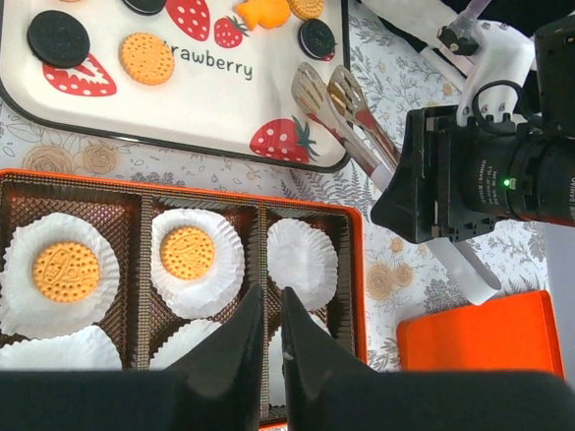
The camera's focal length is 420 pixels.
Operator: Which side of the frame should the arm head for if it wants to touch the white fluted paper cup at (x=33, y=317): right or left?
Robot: left
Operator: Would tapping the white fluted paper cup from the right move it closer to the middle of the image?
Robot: no
